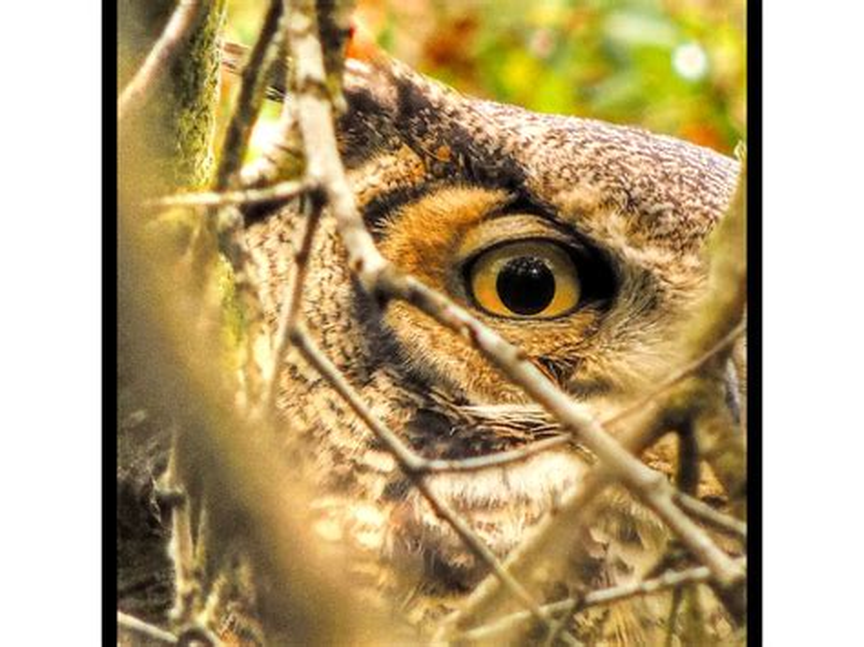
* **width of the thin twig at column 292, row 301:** 3 millimetres
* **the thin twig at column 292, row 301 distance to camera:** 341 millimetres
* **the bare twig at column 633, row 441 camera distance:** 331 millimetres
